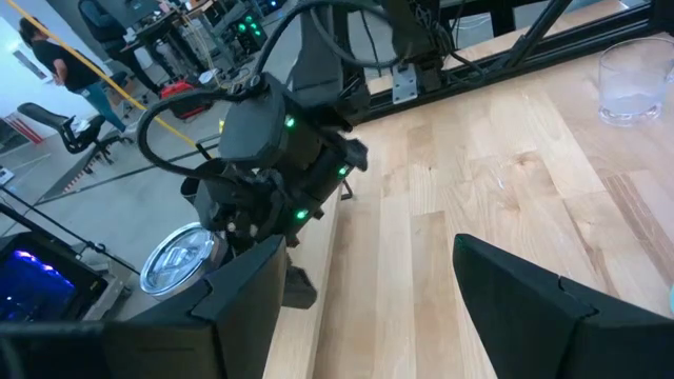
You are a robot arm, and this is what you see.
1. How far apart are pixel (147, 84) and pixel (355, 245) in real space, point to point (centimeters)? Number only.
457
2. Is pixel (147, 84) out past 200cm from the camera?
Yes.
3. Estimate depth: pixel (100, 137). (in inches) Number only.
158
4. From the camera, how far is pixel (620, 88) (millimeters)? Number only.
492
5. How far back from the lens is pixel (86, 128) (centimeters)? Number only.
377
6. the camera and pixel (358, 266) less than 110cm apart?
Yes.
